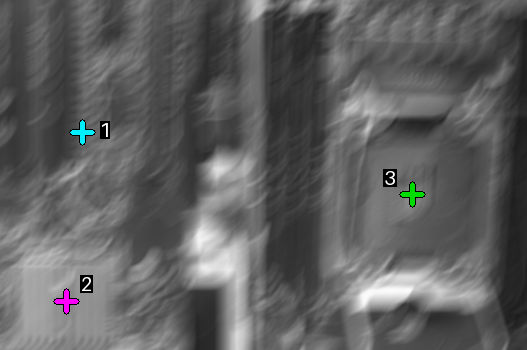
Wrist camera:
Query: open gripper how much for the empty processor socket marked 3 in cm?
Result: I'd say 5.1 cm.
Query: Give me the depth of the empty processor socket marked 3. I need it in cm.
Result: Depth: 27.8 cm.
